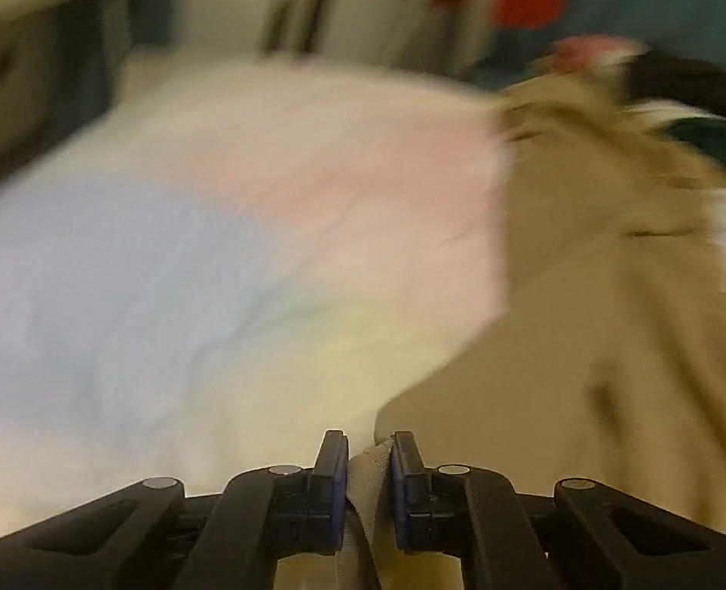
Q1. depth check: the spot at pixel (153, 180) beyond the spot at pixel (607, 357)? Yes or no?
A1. Yes.

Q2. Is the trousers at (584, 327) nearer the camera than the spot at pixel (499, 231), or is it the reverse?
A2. The trousers at (584, 327).

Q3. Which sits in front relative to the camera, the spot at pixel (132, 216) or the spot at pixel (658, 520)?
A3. The spot at pixel (658, 520).

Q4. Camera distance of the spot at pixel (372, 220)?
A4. 41.3 cm.

